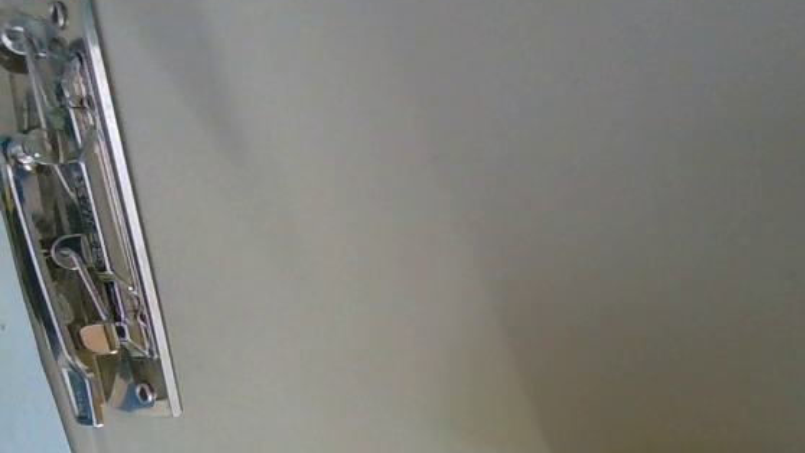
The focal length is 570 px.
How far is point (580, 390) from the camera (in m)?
0.091
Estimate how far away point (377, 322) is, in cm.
10.7
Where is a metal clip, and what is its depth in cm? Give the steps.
Position in the image: (65, 183)
Endpoints: (22, 4), (115, 407)
Size in the image = √((115 - 22)² + (407 - 4)²) = 414 px
Physical size ≈ 10.2 cm
Distance = focal length × physical size / size in the image = 570 × 10.2 / 414 = 14.0 cm
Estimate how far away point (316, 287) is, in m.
0.112
